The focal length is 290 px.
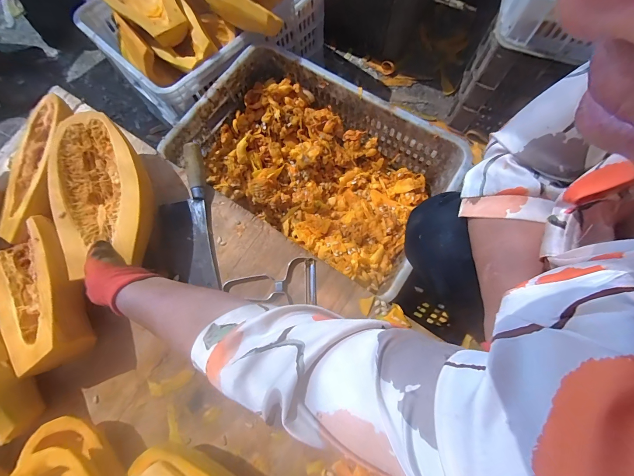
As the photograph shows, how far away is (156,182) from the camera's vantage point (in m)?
0.52

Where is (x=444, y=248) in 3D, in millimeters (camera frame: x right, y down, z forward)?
(144, 12, 329)

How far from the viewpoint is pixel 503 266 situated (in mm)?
253

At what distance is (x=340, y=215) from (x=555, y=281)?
1.851 ft

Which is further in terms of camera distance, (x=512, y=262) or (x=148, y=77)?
(x=148, y=77)

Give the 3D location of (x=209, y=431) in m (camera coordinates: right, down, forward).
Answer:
(-0.158, 0.284, 0.428)

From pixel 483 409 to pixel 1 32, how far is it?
1.63 metres

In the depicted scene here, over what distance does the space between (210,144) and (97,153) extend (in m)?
0.23

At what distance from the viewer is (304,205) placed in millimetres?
653

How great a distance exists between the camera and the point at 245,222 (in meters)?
0.50

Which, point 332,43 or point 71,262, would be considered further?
point 332,43

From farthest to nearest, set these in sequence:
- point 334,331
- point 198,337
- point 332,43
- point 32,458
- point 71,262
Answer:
point 332,43 > point 71,262 > point 32,458 > point 198,337 > point 334,331

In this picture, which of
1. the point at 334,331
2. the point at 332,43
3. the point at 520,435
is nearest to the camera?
the point at 520,435

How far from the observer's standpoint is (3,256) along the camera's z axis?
45.0 centimetres

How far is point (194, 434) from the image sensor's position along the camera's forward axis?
0.43 metres

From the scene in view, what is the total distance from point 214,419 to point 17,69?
3.978 ft

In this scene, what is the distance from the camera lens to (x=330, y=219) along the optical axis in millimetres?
675

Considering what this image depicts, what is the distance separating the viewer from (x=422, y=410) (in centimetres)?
13.6

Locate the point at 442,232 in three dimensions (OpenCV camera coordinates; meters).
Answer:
(0.143, -0.006, 0.333)

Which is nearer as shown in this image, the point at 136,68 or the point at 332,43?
the point at 136,68

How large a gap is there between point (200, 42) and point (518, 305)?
28.34 inches

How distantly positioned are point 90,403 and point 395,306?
0.48 m

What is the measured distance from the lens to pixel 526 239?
0.25 m
